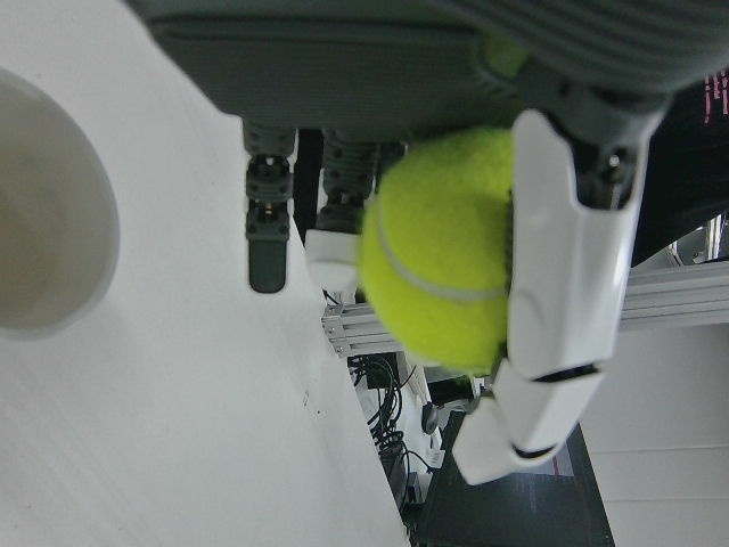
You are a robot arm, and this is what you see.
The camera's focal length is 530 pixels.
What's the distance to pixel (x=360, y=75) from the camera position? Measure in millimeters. Approx. 86 millimeters
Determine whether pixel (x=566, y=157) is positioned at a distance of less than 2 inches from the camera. Nope
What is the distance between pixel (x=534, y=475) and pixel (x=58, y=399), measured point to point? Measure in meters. Approx. 0.989 meters
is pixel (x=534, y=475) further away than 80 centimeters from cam Yep
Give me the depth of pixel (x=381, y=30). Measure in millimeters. Approx. 76 millimeters
